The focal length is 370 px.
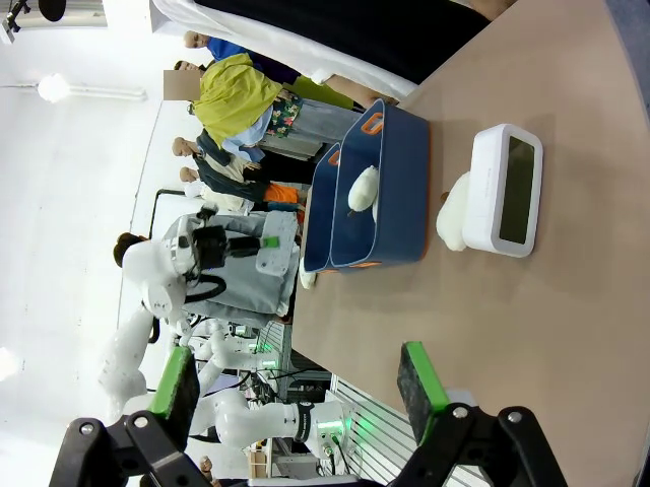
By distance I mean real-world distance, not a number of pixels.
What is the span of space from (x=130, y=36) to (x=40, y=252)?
10.351 ft

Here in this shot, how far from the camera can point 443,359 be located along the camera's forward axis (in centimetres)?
48.3

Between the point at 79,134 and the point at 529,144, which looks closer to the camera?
the point at 529,144

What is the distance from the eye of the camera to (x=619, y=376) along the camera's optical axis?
0.23 m

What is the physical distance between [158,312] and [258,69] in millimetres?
1951

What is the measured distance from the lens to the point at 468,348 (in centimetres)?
43.9

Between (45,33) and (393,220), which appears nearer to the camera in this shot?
(393,220)

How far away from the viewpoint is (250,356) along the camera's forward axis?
7.231 ft

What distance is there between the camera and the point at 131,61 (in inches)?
159.94

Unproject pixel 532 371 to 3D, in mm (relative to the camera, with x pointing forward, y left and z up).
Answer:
(332, -218, -128)

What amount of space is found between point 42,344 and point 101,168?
8.653 ft

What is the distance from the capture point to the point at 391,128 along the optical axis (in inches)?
21.96

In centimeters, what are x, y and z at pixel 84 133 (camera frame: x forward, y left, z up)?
(438.3, 353.0, 171.6)

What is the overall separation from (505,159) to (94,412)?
5603 mm

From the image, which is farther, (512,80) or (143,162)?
(143,162)

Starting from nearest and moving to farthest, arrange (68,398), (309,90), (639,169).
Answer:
(639,169), (309,90), (68,398)

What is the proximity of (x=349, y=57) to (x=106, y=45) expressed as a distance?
15.671 ft

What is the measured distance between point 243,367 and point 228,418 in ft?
4.14

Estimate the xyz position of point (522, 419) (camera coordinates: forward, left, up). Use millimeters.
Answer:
(87, -56, -48)

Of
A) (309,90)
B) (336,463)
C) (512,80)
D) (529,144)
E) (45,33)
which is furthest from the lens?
(45,33)

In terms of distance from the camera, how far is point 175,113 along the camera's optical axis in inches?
194.53

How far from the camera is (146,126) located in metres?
4.75

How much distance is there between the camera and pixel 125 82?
443.5cm
